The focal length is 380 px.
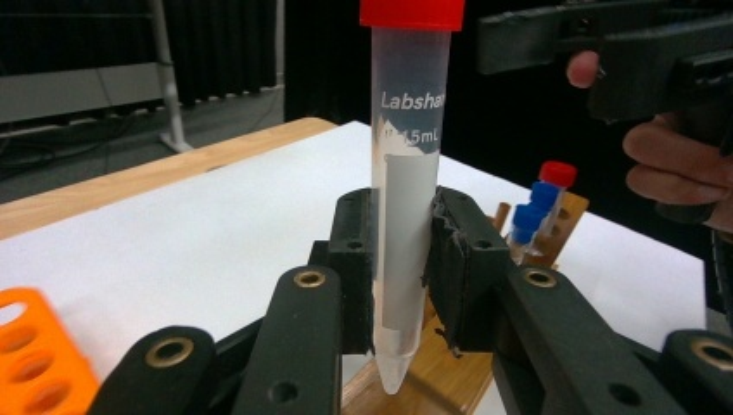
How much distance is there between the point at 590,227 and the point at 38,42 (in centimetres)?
195.2

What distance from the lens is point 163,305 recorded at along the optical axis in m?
0.276

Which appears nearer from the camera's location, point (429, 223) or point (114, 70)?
point (429, 223)

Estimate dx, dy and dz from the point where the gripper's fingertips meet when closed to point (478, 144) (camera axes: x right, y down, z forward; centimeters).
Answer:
(29.2, -17.6, 89.5)

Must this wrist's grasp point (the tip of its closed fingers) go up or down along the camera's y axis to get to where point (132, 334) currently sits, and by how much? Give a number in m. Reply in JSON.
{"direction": "down", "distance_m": 0.080}

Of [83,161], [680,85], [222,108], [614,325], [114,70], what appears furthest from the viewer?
[222,108]

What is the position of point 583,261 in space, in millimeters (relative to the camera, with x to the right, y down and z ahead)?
(227, 57, 387)

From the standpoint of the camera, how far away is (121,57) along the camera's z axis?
1711 millimetres

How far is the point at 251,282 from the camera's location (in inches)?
12.02

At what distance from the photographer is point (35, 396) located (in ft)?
0.555

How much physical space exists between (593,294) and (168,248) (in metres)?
0.389

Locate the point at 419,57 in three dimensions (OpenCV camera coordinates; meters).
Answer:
(0.010, -0.028, 0.070)

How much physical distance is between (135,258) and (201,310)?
0.087 m

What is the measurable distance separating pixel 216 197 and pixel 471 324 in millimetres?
376

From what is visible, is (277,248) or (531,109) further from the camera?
(531,109)

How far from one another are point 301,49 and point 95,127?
120.1 cm

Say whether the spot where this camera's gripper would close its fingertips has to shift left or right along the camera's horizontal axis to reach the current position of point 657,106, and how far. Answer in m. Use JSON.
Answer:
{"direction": "right", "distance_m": 0.078}

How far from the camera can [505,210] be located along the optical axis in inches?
12.14

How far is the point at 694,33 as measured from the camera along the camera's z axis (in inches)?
4.12

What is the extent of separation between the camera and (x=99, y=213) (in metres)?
0.355

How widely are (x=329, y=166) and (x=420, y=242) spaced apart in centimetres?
41.4

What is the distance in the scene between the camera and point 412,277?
94 mm

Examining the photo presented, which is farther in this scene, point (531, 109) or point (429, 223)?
point (531, 109)

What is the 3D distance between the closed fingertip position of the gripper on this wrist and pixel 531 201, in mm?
150

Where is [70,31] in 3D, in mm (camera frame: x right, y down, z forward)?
(-1201, -714, 1511)

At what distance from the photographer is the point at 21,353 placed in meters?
0.184

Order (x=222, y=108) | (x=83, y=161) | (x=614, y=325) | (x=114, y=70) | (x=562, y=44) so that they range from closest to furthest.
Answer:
(x=562, y=44) → (x=614, y=325) → (x=114, y=70) → (x=83, y=161) → (x=222, y=108)
